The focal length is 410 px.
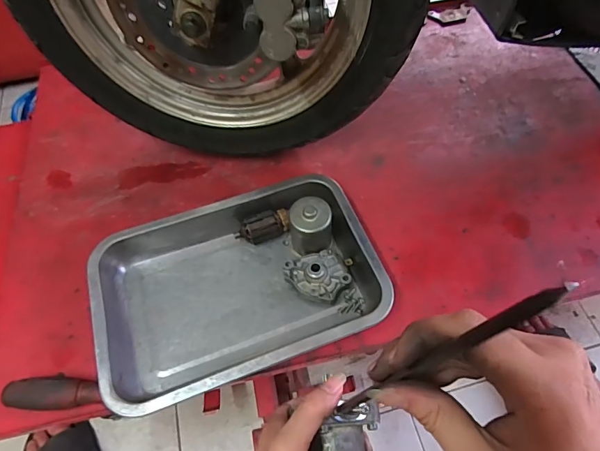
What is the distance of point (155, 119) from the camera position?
1.752 feet

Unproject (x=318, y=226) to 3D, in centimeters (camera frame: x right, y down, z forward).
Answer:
(2.1, 0.1, 46.2)

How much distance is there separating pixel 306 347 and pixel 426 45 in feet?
1.88

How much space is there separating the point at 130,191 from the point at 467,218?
46.1 cm

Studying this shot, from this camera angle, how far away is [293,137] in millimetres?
543

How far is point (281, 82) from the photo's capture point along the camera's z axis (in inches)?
20.59

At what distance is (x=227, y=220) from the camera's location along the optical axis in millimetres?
538

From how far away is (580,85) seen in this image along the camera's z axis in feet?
2.13

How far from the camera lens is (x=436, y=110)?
628 mm

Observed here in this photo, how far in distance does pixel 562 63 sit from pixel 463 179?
317mm

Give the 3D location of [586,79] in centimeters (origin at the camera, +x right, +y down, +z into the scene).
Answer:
(46.3, -23.5, 65.2)

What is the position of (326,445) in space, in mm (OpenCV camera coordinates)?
(20, 164, 305)

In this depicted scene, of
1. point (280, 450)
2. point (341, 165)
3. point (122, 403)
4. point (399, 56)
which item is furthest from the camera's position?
point (341, 165)

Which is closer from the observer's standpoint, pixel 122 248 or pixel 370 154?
pixel 122 248

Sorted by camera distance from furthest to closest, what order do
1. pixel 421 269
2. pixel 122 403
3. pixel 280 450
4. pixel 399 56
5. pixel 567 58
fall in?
pixel 567 58 > pixel 421 269 > pixel 399 56 > pixel 122 403 > pixel 280 450

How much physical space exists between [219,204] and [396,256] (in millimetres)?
232

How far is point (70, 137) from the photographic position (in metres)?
0.64

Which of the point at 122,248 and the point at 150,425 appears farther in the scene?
the point at 150,425

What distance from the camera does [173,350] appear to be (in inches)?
18.18

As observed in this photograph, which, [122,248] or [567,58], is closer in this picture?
[122,248]

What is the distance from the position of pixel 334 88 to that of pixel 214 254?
9.87 inches

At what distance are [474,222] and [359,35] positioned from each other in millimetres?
274

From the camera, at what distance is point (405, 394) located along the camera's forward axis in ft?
0.67
